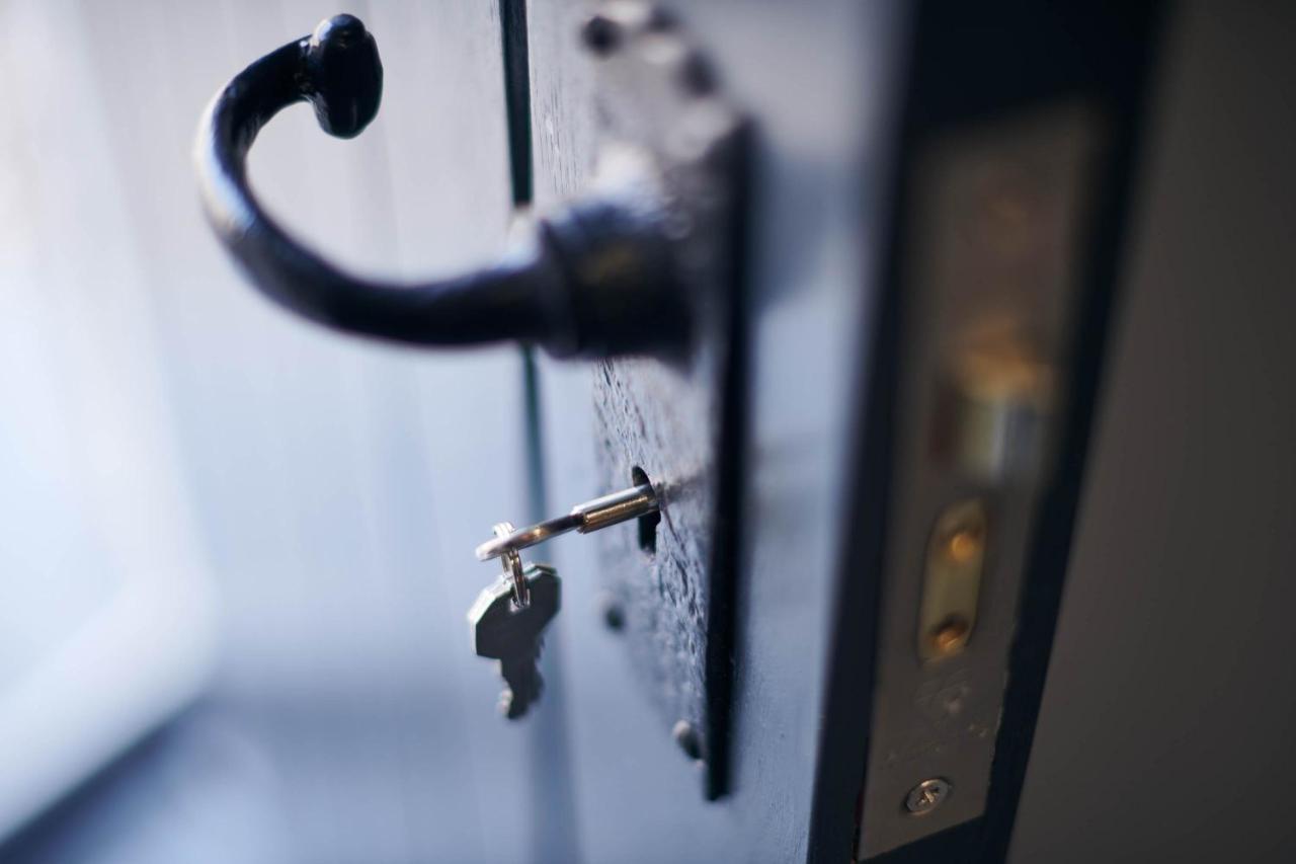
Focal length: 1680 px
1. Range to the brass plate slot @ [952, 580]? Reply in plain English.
The camera sees the brass plate slot @ [952, 580] at a depth of 0.286 m.
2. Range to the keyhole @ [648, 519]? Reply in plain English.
The camera sees the keyhole @ [648, 519] at a depth of 0.360 m.
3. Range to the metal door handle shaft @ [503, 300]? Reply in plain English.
The camera sees the metal door handle shaft @ [503, 300] at a depth of 0.296 m.
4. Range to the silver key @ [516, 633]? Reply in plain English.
The camera sees the silver key @ [516, 633] at a depth of 0.379 m.
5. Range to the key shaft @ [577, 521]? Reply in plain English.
The camera sees the key shaft @ [577, 521] at a depth of 0.347 m.
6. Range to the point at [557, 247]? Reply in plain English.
The camera sees the point at [557, 247] at a depth of 0.297 m.
